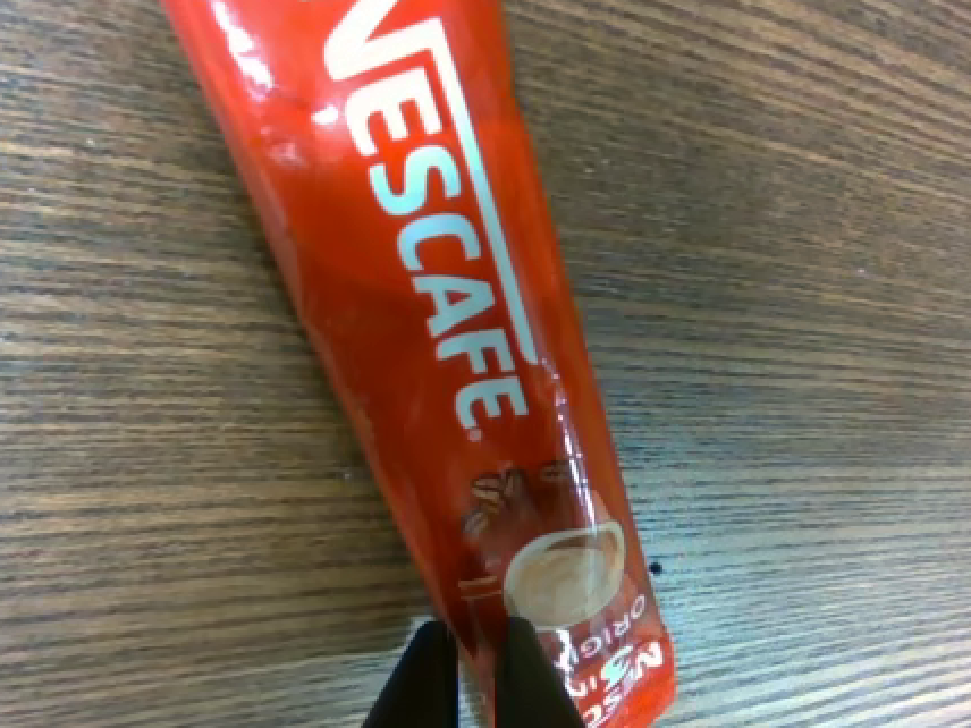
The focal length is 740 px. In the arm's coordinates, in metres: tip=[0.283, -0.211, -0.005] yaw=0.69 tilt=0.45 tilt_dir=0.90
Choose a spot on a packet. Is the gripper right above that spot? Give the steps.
Packet: pixel (355, 75)
Going straight down, the gripper lands at: (446, 619)
Gap right in the image: about -0.014 m
Gap up in the image: about 0.068 m
Image right, in the arm's axes = (cos(yaw), sin(yaw)) = (cos(0.69), sin(0.69)) = (0.771, 0.637)
Image up, in the arm's axes = (-sin(yaw), cos(yaw)) = (-0.637, 0.771)
Move = gap right * image right + gap up * image up = -0.014 * (0.771, 0.637) + 0.068 * (-0.637, 0.771) = (-0.054, 0.044) m
Target = tip + move = (0.283, -0.211) + (-0.054, 0.044) = (0.229, -0.167) m
Distance to move = sqrt((-0.054)^2 + 0.044^2) = 0.070 m
Lined up (within 0.02 m)? 0.070 >= 0.02, so no
